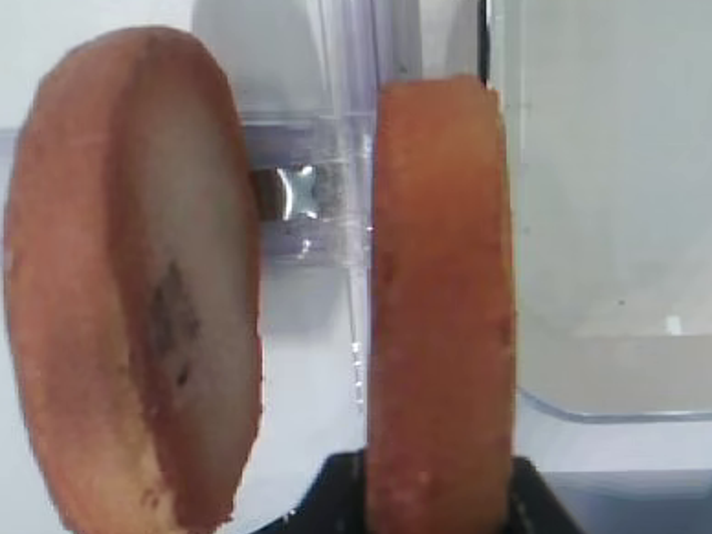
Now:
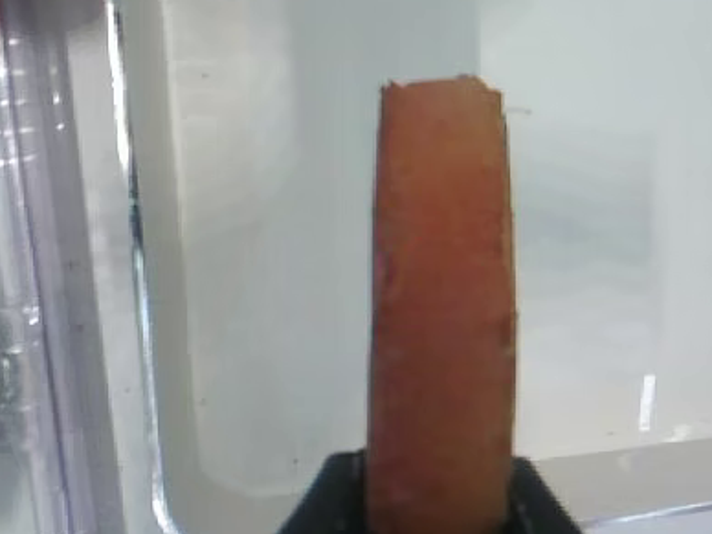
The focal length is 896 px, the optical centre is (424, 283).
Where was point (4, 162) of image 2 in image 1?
out of view
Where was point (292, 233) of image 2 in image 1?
[645, 40]
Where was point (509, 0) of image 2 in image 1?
out of view
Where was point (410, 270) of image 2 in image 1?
moved
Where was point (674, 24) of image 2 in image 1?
out of view
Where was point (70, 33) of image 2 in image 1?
out of view
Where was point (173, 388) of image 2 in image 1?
hidden
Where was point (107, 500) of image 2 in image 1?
hidden
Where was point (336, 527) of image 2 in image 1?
on the gripper
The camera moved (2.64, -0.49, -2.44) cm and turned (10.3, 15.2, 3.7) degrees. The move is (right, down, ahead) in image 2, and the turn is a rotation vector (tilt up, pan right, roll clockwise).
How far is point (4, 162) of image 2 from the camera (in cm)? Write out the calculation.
In image 1: out of view, so can't triangulate
Estimated depth: about 21.7 cm
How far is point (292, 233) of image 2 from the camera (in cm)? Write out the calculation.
In image 1: (645, 40)
Lens distortion: small
Without the rotation = (645, 40) rotated by (-10.3, -15.2, -3.7) degrees = (389, 206)
Shift in x = 389 - 292 = 97 px
Pixels from centre = 389 - 424 = -35 px
Depth = (focal length * move right - pixels from centre * move ahead) / shift = (896 * 2.64 - (-35) * (-2.44)) / 97 = (2365.44 - 85.4) / 97 = 2280.04 / 97 = 23.5 cm
